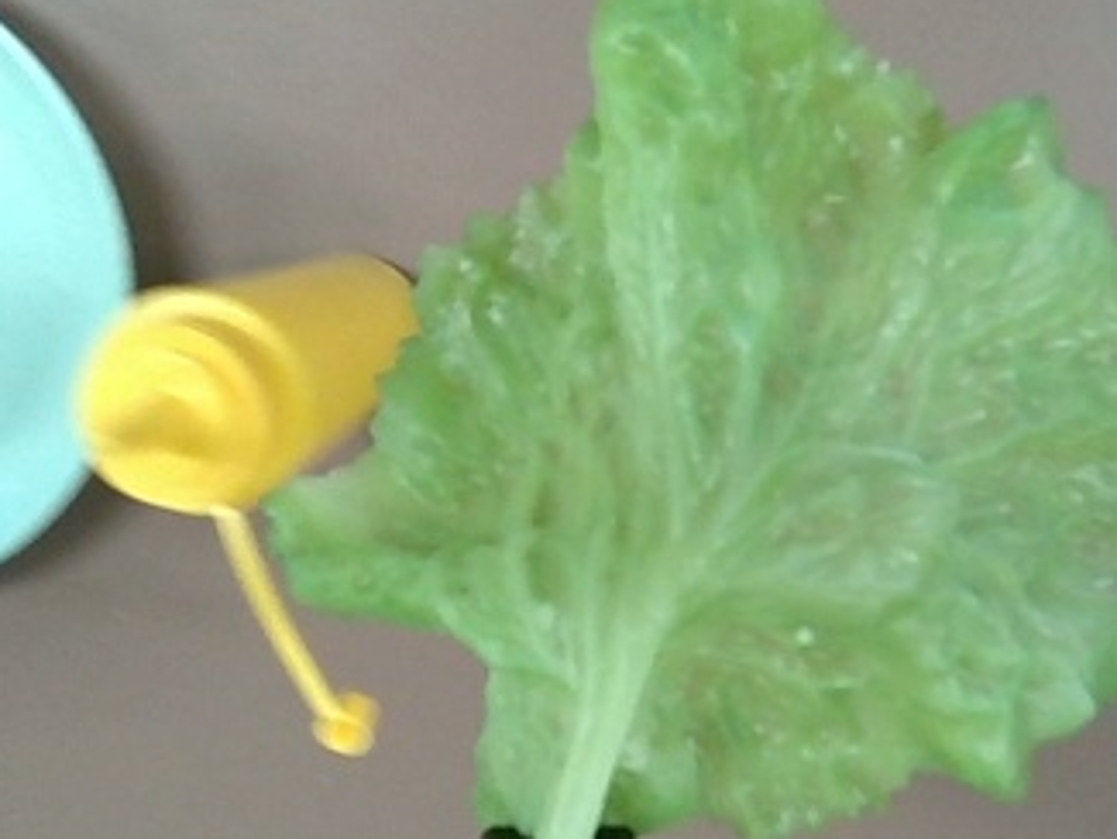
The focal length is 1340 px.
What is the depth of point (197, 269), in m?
0.41
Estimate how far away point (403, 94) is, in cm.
39.6
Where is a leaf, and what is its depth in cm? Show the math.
Location: (781, 489)
Edge pixels: (469, 644), (1081, 182)
Span in the image = √((1081 − 469)² + (644 − 182)²) = 767 px
True span ≈ 9.7 cm
Depth = focal length × true span / span in the image = 1340 × 9.7 / 767 = 16.9 cm
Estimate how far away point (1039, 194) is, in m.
0.17
